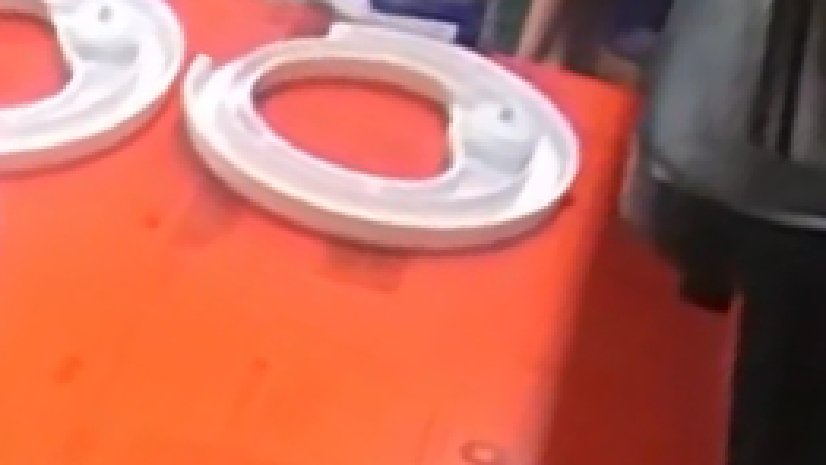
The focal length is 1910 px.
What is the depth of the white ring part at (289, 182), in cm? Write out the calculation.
Edges: (181, 107), (578, 169)
True span ≈ 13.9 cm
Span in pixels = √((578 − 181)² + (169 − 107)²) = 402 px
Distance = focal length × true span / span in pixels = 1910 × 13.9 / 402 = 66.0 cm
